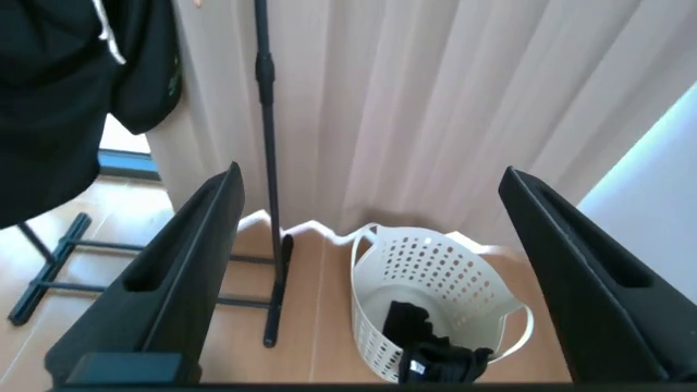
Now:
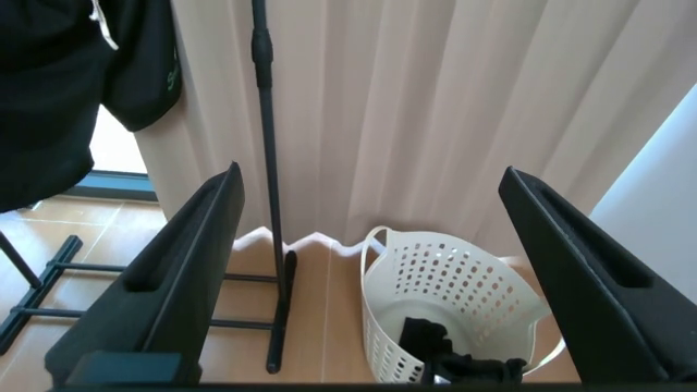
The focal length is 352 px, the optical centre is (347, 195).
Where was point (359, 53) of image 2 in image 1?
[356, 60]
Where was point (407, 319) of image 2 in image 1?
[393, 303]
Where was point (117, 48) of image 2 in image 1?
[124, 62]
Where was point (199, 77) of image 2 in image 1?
[201, 77]
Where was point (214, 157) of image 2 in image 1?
[216, 150]
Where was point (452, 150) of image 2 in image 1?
[443, 151]
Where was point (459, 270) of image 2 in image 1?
[442, 262]
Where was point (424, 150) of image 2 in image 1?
[416, 150]
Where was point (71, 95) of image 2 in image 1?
[83, 110]
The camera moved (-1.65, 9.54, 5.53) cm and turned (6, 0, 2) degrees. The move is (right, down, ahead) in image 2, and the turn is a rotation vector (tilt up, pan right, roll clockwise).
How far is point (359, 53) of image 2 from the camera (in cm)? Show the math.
Same point in image 1: (356, 60)
Lens distortion: small
Corrected for the turn = (356, 60) rotated by (-6, 0, -2) degrees = (352, 101)
Parallax in y = 101 - 53 = 48 px
Pixels from centre = 101 - 195 = -94 px
Depth = (focal length * move down - pixels from centre * move ahead) / parallax = (352 * 9.54 - (-94) * 5.53) / 48 = (3358.08 - (-519.82)) / 48 = 3877.9 / 48 = 80.8 cm
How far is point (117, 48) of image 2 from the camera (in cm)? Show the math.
Same point in image 1: (124, 62)
Lens distortion: small
Corrected for the turn = (124, 62) rotated by (-6, 0, -2) degrees = (127, 110)
Parallax in y = 110 - 48 = 62 px
Pixels from centre = 110 - 195 = -85 px
Depth = (focal length * move down - pixels from centre * move ahead) / parallax = (352 * 9.54 - (-85) * 5.53) / 62 = (3358.08 - (-470.05)) / 62 = 3828.13 / 62 = 61.7 cm
